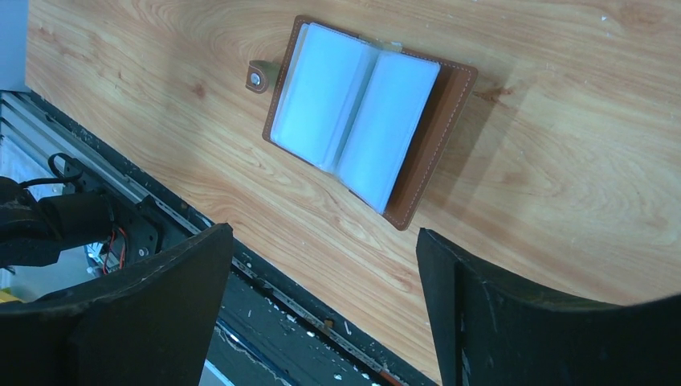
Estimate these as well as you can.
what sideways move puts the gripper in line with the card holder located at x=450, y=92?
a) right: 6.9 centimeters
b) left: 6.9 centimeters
a

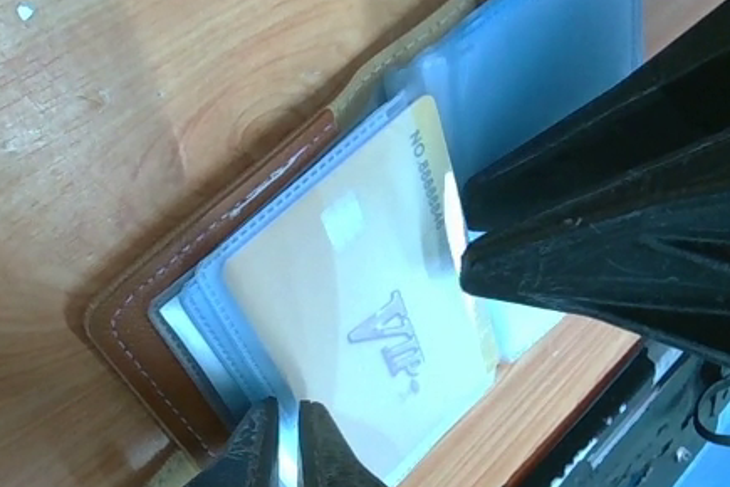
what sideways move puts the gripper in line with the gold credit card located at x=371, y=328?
right: 1.8 centimeters

